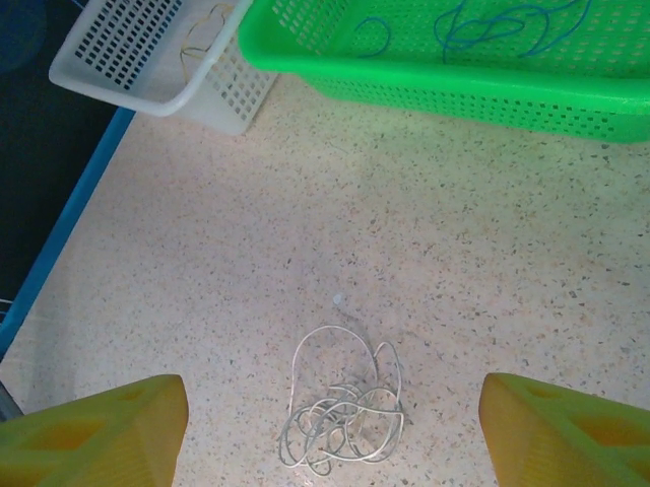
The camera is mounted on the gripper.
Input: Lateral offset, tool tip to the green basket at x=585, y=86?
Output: 12.1 centimeters to the right
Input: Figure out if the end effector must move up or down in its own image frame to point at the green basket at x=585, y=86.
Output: up
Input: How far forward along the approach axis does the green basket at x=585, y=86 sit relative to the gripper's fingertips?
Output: about 13.4 centimeters
